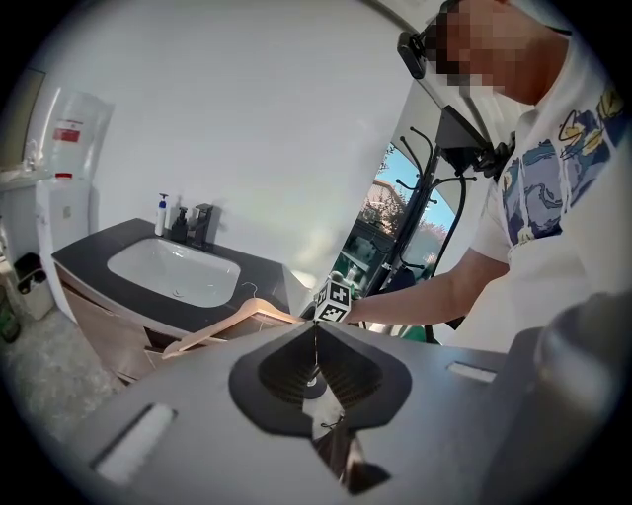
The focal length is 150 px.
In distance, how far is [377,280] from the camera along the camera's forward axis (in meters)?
0.65

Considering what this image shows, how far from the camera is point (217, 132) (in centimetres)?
46.1

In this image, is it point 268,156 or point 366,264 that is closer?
point 268,156

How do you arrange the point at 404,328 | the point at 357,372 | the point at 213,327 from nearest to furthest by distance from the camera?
the point at 357,372 → the point at 213,327 → the point at 404,328

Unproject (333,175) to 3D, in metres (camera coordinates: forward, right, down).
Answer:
(0.672, 0.079, -0.361)

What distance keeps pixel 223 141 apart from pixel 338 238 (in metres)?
0.72

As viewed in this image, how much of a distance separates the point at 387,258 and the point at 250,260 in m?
0.62

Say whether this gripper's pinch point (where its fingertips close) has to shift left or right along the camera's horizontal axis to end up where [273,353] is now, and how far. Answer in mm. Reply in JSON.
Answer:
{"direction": "left", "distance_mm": 30}

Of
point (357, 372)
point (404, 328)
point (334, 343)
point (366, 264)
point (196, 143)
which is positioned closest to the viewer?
point (357, 372)

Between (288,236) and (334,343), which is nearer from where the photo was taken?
(334,343)

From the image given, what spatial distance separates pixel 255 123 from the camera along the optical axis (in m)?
0.49

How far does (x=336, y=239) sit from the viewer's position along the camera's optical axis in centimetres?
80.4

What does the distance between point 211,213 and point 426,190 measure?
3.095 feet

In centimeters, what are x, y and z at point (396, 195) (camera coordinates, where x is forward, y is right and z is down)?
(119.2, 70.7, -48.1)

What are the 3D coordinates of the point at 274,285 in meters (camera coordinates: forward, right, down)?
(0.550, -0.164, 0.138)

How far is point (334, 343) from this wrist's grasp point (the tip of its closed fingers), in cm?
2.6

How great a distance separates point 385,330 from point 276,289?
1.30 meters

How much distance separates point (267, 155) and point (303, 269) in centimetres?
59.4

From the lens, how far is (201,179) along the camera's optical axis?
20.21 inches

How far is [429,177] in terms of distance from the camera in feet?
1.71

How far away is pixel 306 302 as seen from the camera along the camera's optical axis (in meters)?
0.91

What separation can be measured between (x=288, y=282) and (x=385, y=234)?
3.017ft

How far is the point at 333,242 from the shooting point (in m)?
0.80

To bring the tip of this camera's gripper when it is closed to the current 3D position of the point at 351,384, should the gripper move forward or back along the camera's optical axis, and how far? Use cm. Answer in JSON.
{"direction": "back", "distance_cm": 4.3}

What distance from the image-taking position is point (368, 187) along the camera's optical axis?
0.75 m

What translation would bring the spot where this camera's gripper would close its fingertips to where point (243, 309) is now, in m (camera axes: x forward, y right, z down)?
(0.253, -0.206, 0.108)

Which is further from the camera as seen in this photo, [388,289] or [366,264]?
[366,264]
